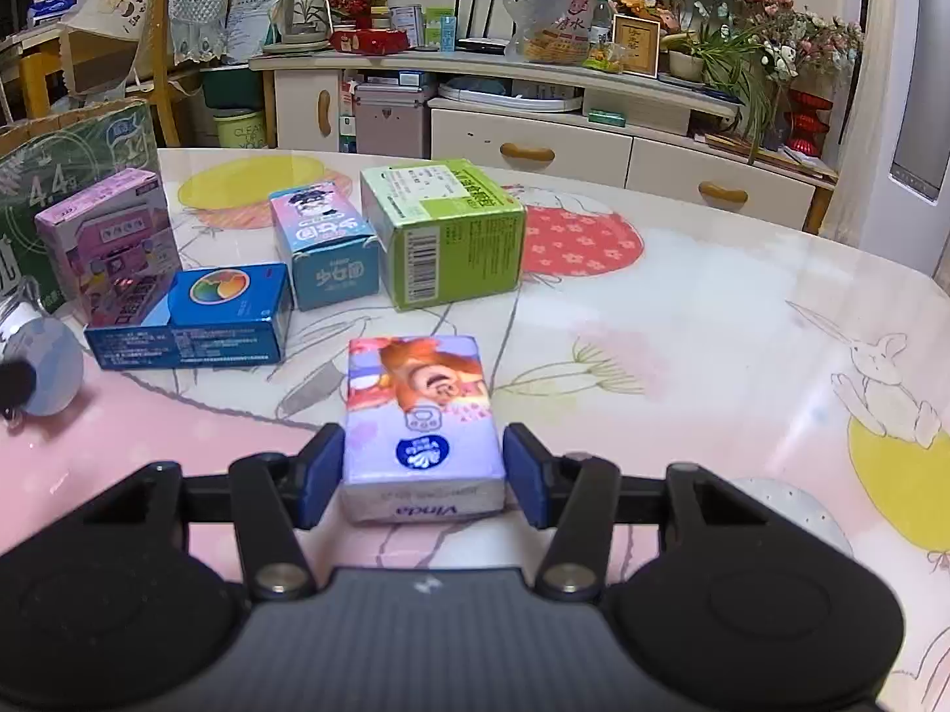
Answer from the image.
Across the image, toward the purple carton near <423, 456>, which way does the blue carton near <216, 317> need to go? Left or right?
right

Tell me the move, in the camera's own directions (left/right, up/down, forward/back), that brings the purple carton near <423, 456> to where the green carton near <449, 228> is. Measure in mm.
right 11; up 77; forward 99

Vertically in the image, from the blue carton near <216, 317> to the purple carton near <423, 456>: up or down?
down

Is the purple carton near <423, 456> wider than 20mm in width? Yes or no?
yes

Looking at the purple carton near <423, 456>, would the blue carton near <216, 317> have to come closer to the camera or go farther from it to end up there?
closer

